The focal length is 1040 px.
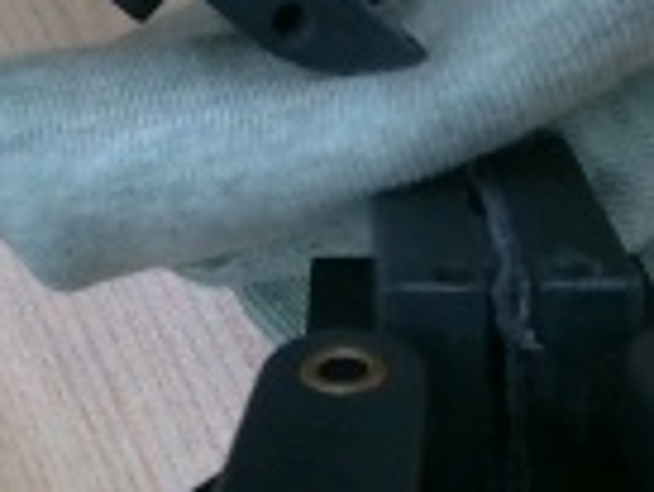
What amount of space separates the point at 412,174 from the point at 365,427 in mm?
25

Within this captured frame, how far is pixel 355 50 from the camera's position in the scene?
0.237 ft

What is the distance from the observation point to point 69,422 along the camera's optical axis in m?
0.133

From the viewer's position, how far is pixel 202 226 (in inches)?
3.12

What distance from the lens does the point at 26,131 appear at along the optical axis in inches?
3.12

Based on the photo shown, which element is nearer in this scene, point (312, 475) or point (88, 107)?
point (312, 475)

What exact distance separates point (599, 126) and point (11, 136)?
47 millimetres

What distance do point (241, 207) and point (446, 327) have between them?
0.066ft

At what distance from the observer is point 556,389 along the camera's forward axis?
6.4 cm

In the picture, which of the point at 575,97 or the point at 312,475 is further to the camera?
the point at 575,97

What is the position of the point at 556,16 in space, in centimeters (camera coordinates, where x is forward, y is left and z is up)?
(6.9, -1.6, 1.6)

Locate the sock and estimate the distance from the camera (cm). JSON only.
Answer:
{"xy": [603, 31], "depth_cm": 6.9}

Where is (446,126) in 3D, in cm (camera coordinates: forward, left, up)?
(7.2, -0.8, 0.8)

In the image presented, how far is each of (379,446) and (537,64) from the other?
0.030 meters

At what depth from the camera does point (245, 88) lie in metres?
0.076

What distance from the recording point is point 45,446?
0.437 ft

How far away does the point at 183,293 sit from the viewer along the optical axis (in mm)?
131
